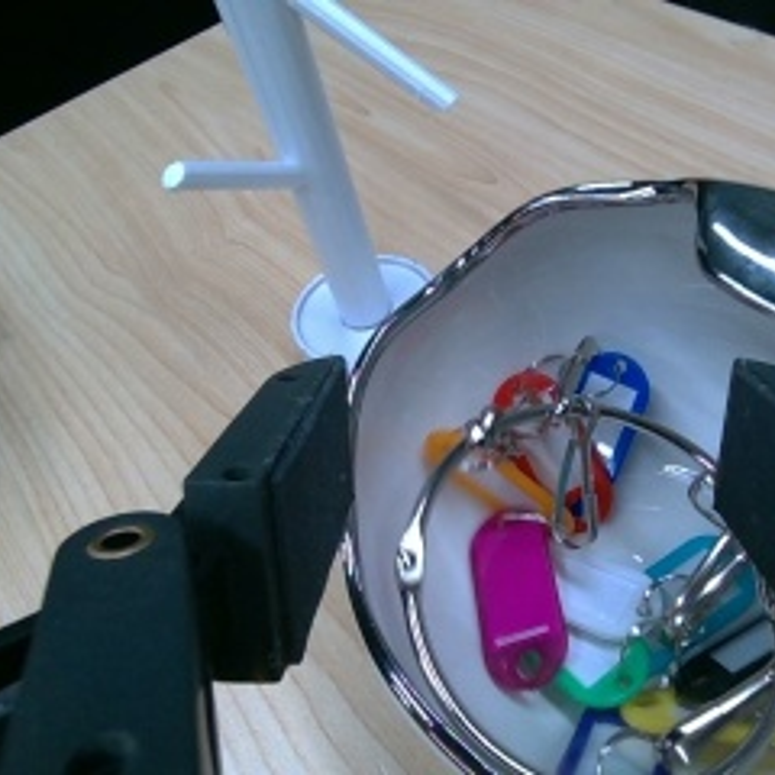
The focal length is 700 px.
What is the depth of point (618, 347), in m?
0.193
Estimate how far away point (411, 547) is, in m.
0.154
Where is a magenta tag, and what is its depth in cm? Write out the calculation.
Pixel: (511, 560)
Edge pixels: (507, 511), (530, 687)
Apparent size = √((530 − 507)² + (687 − 511)²) = 177 px
True size ≈ 4.4 cm
Distance = focal length × true size / apparent size = 700 × 4.4 / 177 = 17.4 cm
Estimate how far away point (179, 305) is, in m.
0.307
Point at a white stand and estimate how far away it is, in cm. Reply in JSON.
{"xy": [363, 285], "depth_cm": 24.9}
